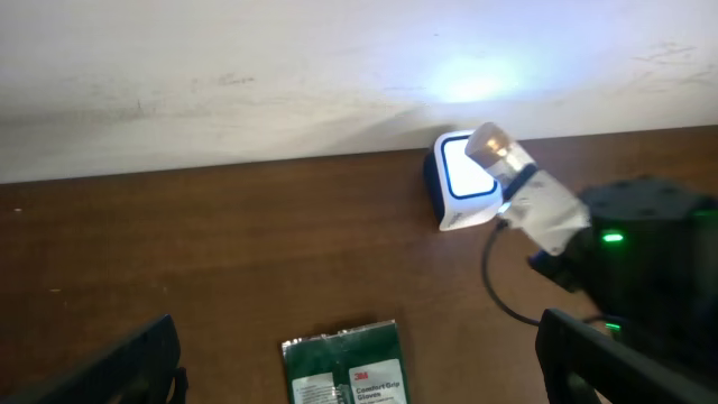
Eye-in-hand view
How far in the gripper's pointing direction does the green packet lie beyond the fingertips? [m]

0.24

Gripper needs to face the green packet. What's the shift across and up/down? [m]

0.02 left; 0.30 down

